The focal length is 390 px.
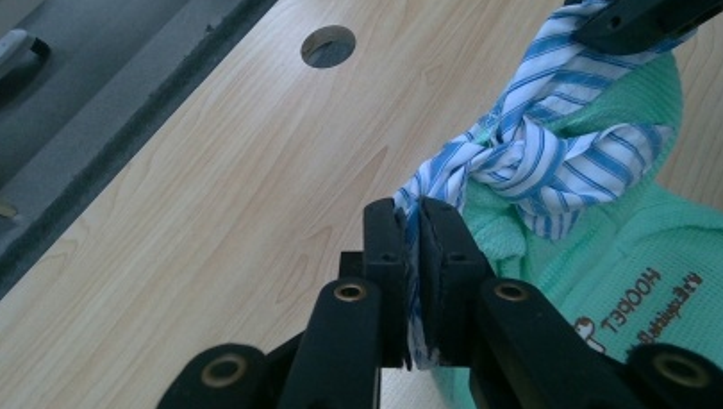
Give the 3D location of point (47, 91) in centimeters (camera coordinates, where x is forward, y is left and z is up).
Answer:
(124.7, 100.5, 36.0)

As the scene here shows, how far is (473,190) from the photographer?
0.376 feet

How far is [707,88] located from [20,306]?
50.8 centimetres

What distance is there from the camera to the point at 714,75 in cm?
25.6

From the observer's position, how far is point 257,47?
35.2cm

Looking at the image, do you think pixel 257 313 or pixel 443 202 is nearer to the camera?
pixel 443 202

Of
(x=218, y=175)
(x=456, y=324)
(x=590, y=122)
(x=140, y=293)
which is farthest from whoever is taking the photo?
(x=218, y=175)

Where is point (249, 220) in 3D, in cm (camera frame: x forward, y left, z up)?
(28.1, 8.1, -1.2)

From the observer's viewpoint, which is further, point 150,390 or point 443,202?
point 150,390

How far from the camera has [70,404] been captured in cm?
25.1

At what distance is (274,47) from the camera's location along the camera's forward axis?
34.8 cm

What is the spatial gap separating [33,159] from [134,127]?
12.37 inches

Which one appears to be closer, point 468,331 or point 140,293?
point 468,331

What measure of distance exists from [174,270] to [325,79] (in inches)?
7.41

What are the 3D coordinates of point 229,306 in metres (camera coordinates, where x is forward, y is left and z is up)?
(0.258, 0.088, -0.068)

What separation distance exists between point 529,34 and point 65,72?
1.490 metres

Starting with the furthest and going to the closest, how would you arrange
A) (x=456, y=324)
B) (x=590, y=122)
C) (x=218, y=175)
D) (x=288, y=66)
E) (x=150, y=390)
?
(x=288, y=66)
(x=218, y=175)
(x=150, y=390)
(x=590, y=122)
(x=456, y=324)

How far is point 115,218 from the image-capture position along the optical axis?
0.999ft

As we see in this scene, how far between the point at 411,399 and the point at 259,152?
204 mm

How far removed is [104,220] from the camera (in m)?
0.306

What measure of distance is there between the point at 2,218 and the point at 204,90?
1.113 meters

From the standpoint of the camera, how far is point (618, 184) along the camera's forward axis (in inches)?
4.34

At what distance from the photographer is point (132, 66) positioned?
3.975ft
